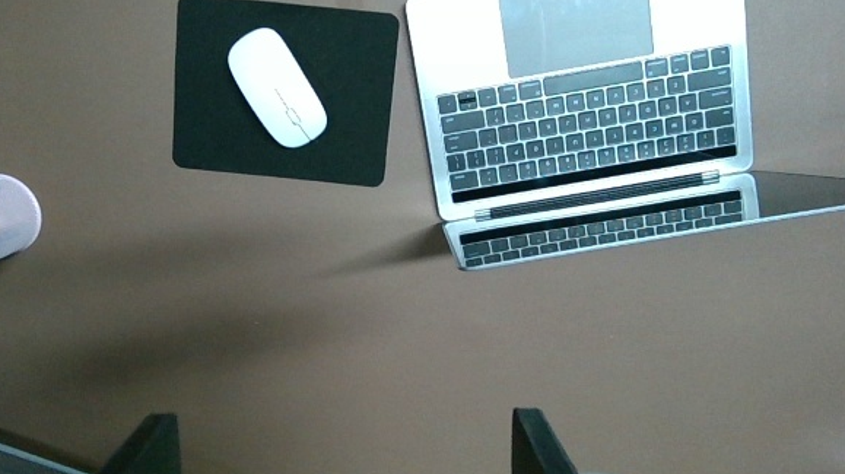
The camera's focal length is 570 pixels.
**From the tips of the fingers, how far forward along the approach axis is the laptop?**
37.5 cm

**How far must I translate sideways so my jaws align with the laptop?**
19.8 cm right

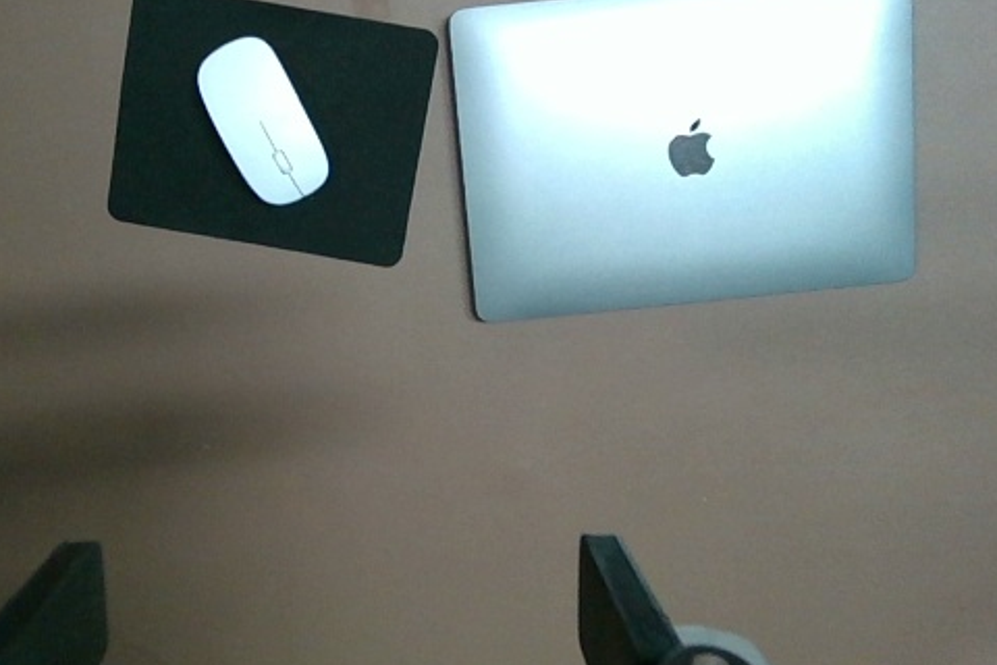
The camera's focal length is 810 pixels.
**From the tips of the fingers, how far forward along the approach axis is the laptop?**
38.6 cm

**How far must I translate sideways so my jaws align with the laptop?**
20.3 cm right

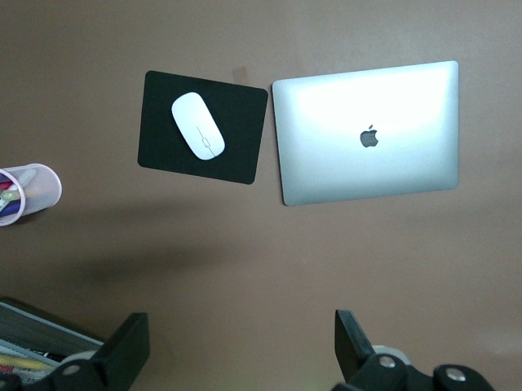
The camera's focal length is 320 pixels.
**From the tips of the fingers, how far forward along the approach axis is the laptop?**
38.0 cm

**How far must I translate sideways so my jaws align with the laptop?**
17.7 cm right

